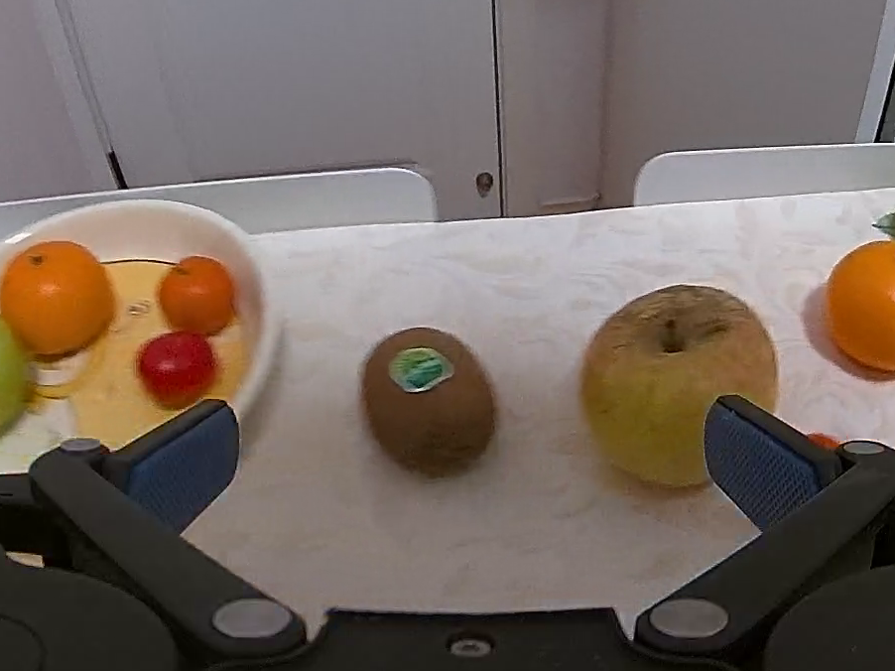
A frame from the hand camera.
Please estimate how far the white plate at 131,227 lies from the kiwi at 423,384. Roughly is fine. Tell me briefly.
Close to 20 cm.

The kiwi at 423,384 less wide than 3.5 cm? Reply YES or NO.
NO

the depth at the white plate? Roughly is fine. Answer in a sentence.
The camera is 36 cm from the white plate.

